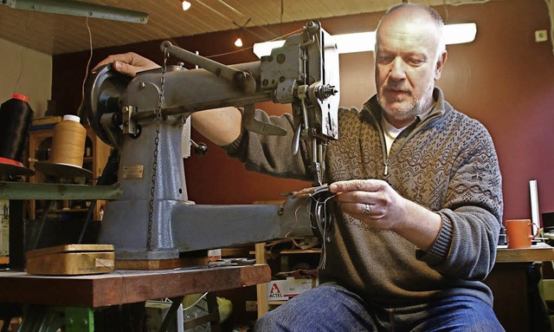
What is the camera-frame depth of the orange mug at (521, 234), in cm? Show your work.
Opposite edges: (519, 219), (519, 249)
Actual span across the view: about 12.2 cm
Span in the image = 249 - 219 = 30 px
Focal length: about 560 px
Depth = focal length * actual span / span in the image = 560 * 12.2 / 30 = 227.7 cm
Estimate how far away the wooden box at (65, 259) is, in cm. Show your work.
Opposite edges: (26, 261), (115, 258)
Actual span across the view: about 17.4 cm
Span in the image = sqrt((115 - 26)^2 + (261 - 258)^2) = 89 px
Depth = focal length * actual span / span in the image = 560 * 17.4 / 89 = 109.5 cm
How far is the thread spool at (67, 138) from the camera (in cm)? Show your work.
Opposite edges: (74, 115), (66, 165)
Actual span across the view: about 14.2 cm
Span in the image = sqrt((74 - 66)^2 + (165 - 115)^2) = 51 px
Depth = focal length * actual span / span in the image = 560 * 14.2 / 51 = 155.9 cm
